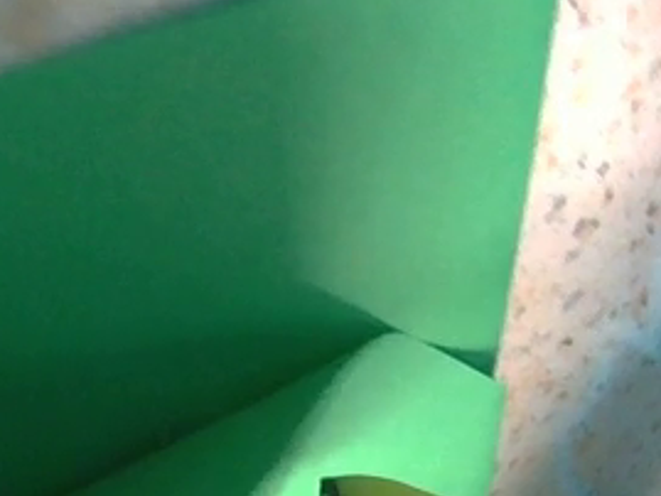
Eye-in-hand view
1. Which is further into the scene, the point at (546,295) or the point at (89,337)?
The point at (546,295)
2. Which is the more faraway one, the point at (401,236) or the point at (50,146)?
The point at (401,236)
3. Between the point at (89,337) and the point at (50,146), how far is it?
0.018m
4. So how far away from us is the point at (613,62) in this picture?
0.099m
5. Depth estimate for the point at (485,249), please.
0.101m
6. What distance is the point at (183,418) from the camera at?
0.085m
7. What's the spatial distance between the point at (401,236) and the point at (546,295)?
0.035m
